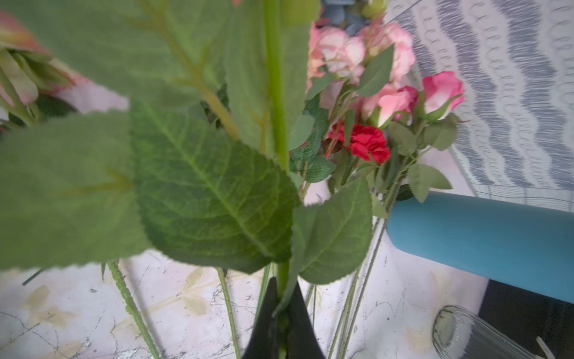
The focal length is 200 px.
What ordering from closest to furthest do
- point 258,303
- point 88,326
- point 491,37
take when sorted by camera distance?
point 88,326, point 258,303, point 491,37

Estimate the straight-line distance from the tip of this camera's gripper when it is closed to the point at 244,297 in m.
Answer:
0.17

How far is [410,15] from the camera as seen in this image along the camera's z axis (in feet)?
1.02

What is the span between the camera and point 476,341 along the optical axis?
0.37 metres

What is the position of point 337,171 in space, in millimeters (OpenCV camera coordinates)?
(71, -4, 262)

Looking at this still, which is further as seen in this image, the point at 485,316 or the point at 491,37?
the point at 485,316

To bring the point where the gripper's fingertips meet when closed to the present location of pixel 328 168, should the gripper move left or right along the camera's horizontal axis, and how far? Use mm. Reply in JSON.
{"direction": "right", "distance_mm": 51}

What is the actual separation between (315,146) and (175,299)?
0.20m

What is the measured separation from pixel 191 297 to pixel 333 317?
0.658ft

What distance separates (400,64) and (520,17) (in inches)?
6.99

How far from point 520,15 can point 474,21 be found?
0.139 ft

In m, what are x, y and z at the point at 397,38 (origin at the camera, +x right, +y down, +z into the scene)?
(0.124, -0.137, 0.216)

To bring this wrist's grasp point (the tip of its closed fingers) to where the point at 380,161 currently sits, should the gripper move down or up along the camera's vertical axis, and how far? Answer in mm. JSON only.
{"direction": "up", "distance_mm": 65}

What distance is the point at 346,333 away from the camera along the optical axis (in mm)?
302

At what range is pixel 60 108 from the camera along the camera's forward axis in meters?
0.15

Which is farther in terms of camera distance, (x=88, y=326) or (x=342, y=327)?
(x=342, y=327)

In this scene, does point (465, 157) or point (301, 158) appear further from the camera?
point (465, 157)

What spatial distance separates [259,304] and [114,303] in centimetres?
14.1

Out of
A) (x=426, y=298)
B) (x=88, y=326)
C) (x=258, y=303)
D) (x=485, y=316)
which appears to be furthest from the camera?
(x=485, y=316)

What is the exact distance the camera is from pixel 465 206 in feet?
0.82

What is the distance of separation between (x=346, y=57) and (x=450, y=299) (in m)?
0.52

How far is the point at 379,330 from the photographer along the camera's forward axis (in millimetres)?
335

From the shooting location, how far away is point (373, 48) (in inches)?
8.76

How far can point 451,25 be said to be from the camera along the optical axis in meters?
0.29

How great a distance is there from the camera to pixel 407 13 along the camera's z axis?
0.31 m

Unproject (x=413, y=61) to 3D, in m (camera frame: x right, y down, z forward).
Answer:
(0.144, -0.117, 0.221)

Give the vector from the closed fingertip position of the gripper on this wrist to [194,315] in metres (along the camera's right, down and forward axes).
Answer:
(-0.093, 0.087, 0.115)
